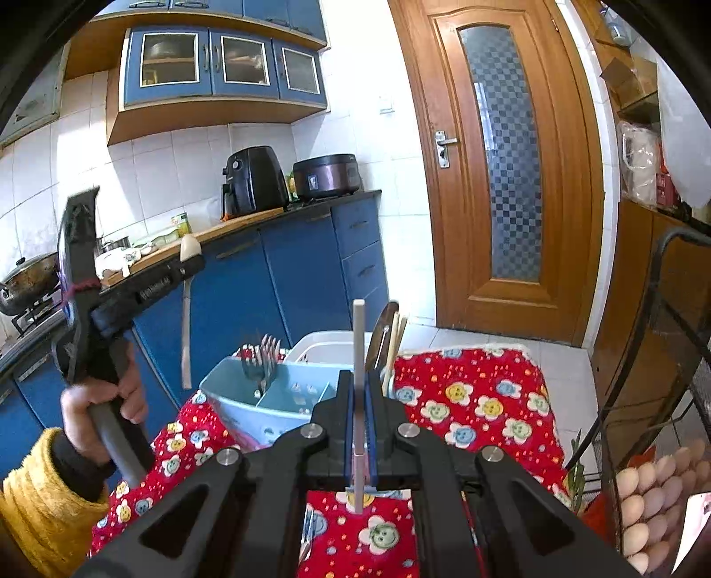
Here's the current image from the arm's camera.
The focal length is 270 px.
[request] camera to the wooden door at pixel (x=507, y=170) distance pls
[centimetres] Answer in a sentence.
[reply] The depth of the wooden door at pixel (x=507, y=170) is 95.4 centimeters.
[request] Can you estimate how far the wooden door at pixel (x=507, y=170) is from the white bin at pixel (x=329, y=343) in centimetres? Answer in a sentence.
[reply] From the white bin at pixel (x=329, y=343) to the wooden door at pixel (x=507, y=170) it is 111.1 centimeters.
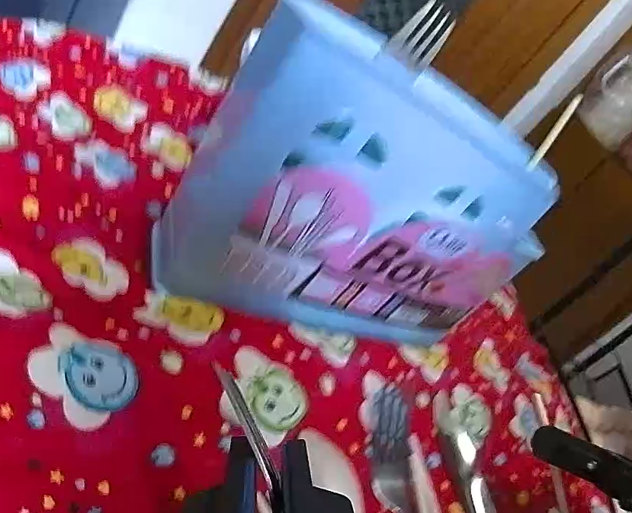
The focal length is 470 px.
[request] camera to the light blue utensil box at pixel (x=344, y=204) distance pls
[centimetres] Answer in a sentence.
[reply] The depth of the light blue utensil box at pixel (x=344, y=204) is 18.8 centimeters.
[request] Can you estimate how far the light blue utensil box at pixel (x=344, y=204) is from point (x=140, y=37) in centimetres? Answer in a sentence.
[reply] From point (x=140, y=37) to the light blue utensil box at pixel (x=344, y=204) it is 138.8 centimeters.
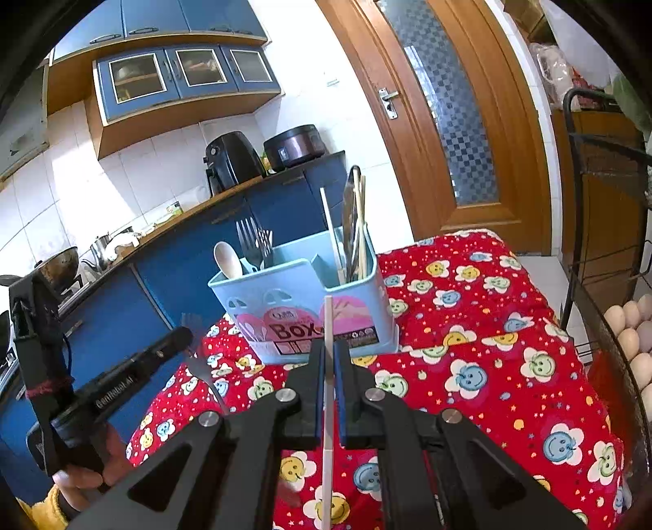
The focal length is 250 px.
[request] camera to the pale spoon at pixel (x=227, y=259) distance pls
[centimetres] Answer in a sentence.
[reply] The depth of the pale spoon at pixel (x=227, y=259) is 30.6 centimeters.
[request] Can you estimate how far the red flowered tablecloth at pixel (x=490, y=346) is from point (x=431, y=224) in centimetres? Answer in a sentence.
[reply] From point (x=431, y=224) to the red flowered tablecloth at pixel (x=490, y=346) it is 126.5 centimeters.
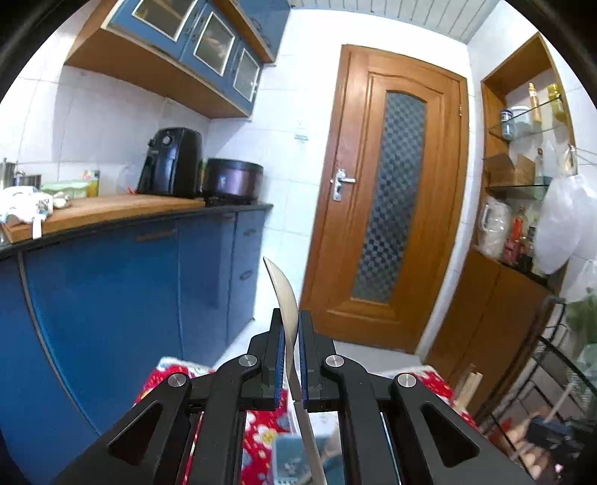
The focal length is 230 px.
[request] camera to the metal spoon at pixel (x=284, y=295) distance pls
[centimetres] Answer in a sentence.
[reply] The depth of the metal spoon at pixel (x=284, y=295) is 11.4 centimeters.
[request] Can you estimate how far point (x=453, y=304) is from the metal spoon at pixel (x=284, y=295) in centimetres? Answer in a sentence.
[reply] From the metal spoon at pixel (x=284, y=295) to point (x=453, y=304) it is 133.9 centimeters.
